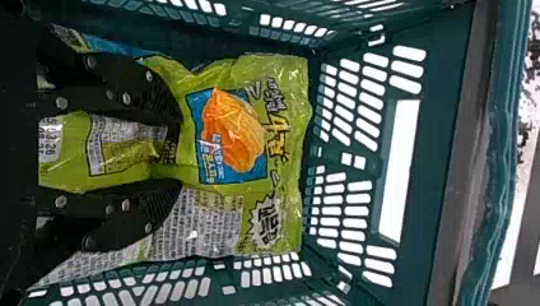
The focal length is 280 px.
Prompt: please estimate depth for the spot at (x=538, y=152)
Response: 1.906 metres

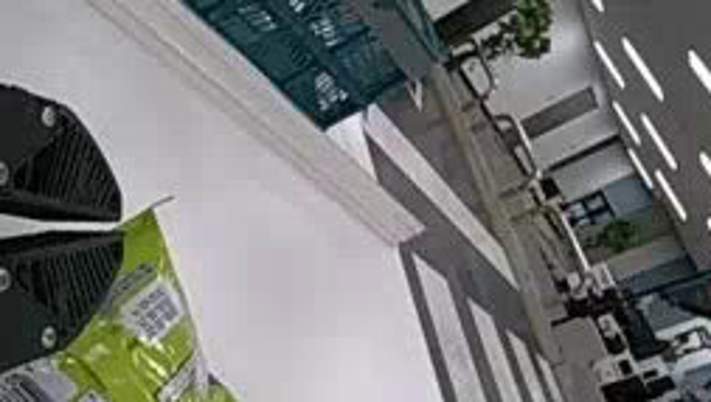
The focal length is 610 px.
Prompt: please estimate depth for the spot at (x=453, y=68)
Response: 9.266 metres

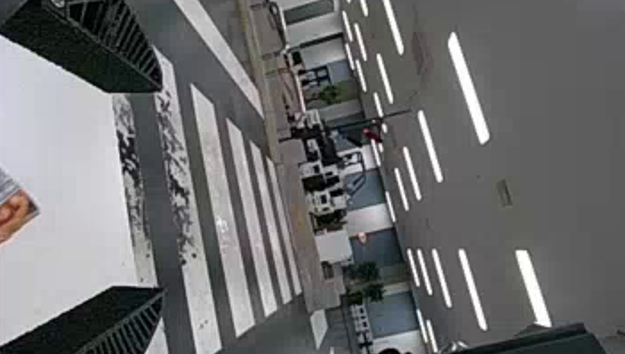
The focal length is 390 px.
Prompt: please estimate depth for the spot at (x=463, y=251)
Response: 6.205 metres

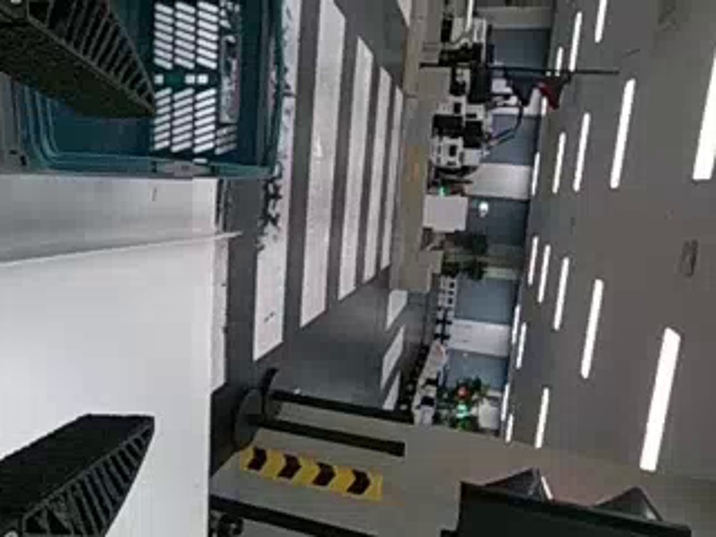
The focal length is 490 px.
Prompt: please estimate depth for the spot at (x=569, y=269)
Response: 8.124 metres

